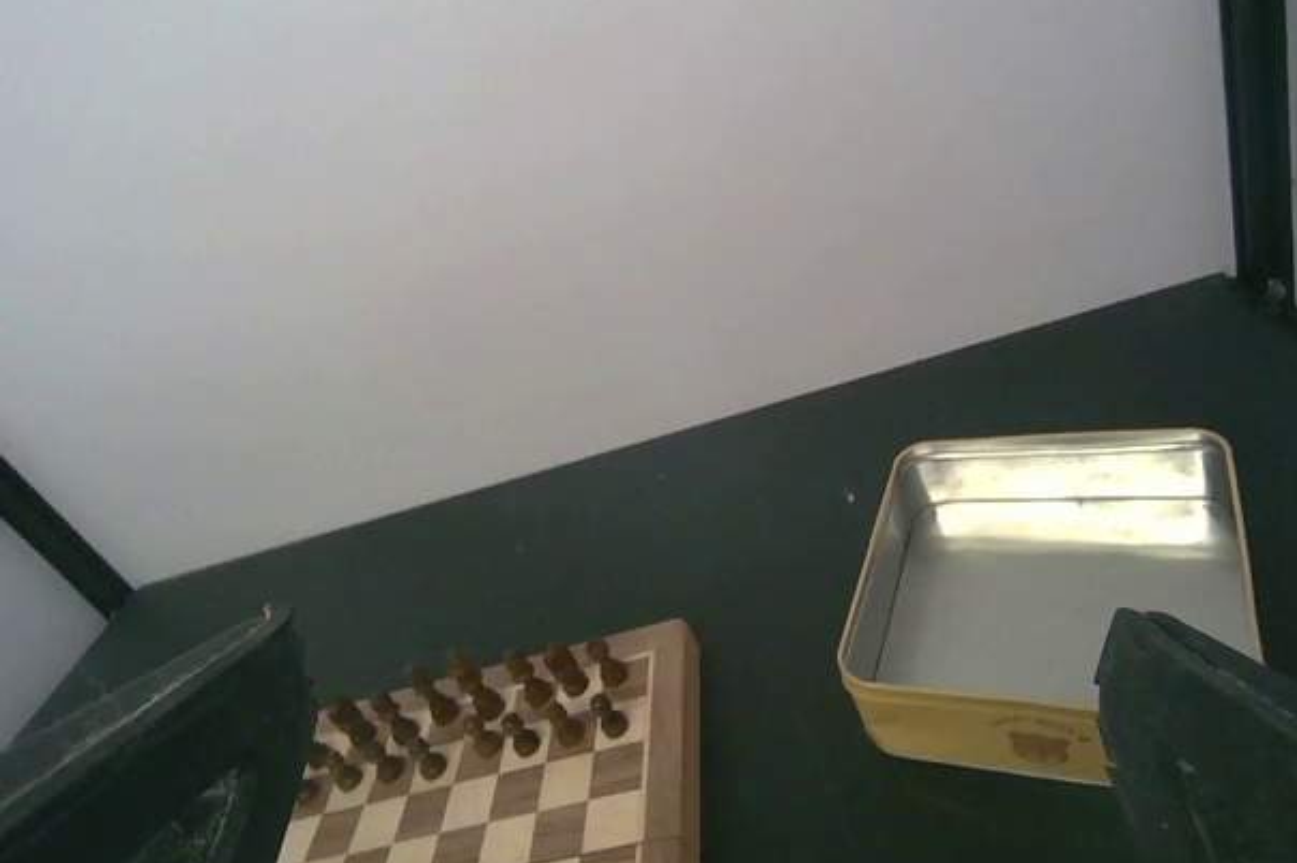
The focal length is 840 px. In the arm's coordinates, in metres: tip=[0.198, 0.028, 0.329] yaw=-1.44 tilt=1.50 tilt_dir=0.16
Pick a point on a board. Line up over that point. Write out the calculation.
Board: pixel (604, 808)
Going straight down, the gripper lands: below the picture
Error right in the picture ≈ -0.167 m
Error up in the picture ≈ 0.195 m
Picture right, in the arm's axes = (cos(yaw), sin(yaw)) = (cos(-1.44), sin(-1.44)) = (0.130, -0.991)
Picture up, in the arm's axes = (-sin(yaw), cos(yaw)) = (0.991, 0.130)
Move = error right · picture right + error up · picture up = -0.167 · (0.130, -0.991) + 0.195 · (0.991, 0.130) = (0.172, 0.191) m
Target = tip + move = (0.198, 0.028) + (0.172, 0.191) = (0.370, 0.219) m
Distance to move = √(0.172² + 0.191²) = 0.257 m
Already lined up (within 0.02 m)? 0.257 ≥ 0.02, so no
